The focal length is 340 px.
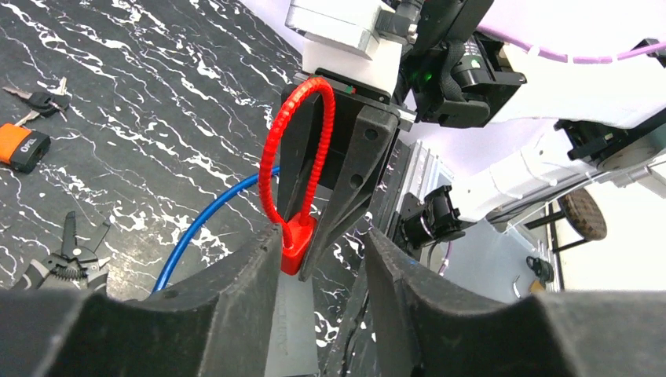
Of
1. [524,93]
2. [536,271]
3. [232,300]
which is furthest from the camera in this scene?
[536,271]

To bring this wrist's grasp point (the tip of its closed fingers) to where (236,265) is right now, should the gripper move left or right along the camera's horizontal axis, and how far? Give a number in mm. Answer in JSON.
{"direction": "left", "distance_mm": 23}

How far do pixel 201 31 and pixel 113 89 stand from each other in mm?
222

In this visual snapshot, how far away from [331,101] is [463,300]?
12.1 cm

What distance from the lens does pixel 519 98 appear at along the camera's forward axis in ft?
0.973

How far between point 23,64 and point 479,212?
2.208 feet

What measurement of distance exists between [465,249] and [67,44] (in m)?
0.825

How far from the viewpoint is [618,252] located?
2.158 m

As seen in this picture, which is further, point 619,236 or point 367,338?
point 619,236

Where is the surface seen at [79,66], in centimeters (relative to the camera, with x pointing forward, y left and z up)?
(46.9, 34.6, 17.5)

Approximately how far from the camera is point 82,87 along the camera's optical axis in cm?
45.8

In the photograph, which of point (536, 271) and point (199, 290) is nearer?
point (199, 290)

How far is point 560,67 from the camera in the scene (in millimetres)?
303

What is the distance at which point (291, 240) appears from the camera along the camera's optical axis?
0.213 m

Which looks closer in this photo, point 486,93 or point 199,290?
point 199,290

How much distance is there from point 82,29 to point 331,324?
0.575 m

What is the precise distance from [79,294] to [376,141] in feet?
0.567

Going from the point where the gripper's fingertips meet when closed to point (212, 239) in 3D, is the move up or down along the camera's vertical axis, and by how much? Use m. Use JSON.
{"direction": "down", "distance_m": 0.048}

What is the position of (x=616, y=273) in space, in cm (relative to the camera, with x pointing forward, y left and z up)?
(210.7, -182.3, -51.5)

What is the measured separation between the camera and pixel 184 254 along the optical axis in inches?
17.14

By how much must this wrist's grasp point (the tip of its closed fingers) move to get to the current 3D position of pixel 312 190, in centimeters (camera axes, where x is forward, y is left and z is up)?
(5.9, 0.6, 1.8)

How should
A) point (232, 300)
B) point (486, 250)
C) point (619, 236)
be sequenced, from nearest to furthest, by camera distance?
point (232, 300) → point (486, 250) → point (619, 236)

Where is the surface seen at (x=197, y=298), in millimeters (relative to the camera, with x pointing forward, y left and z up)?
(69, 27, -22)

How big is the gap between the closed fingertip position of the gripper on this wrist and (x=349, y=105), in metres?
0.085

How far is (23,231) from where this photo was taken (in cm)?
35.5

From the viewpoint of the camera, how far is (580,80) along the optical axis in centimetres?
30.6

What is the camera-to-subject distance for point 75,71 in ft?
1.516
